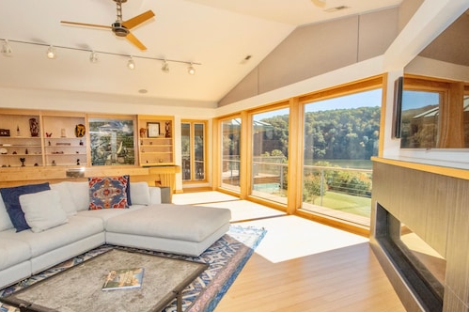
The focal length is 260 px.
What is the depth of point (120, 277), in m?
1.890
